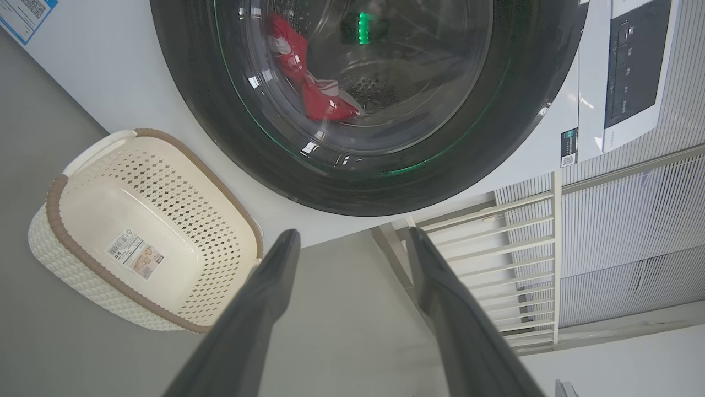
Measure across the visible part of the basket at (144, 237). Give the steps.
Real span ≈ 25.6 cm
Edge pixels: (96, 303), (201, 161)
Apparent span = √((201 - 96)² + (303 - 161)²) = 177 px
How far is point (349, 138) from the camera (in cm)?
44.7
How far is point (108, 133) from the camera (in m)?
0.463
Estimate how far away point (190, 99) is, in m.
0.361
